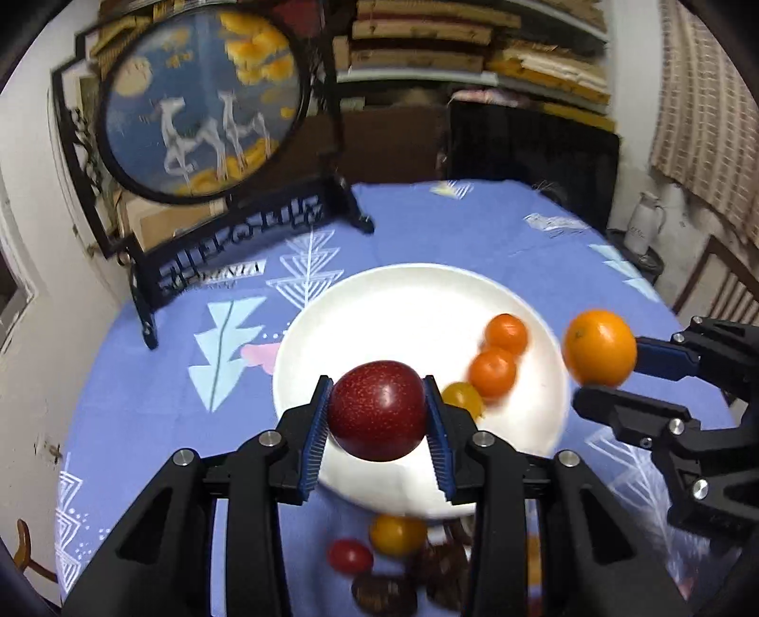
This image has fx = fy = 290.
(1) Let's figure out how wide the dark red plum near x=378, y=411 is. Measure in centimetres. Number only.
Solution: 3.5
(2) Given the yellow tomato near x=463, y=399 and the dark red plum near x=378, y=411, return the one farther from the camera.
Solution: yellow tomato
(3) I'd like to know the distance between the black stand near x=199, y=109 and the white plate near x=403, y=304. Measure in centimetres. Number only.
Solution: 36.3
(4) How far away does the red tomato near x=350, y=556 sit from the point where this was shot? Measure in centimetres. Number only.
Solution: 13.6
